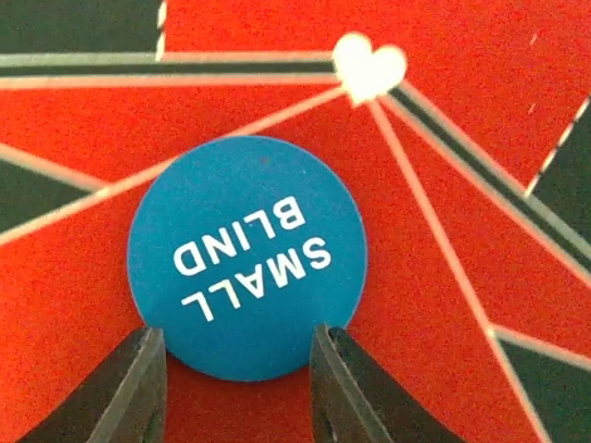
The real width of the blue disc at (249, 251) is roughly 4.6 cm.
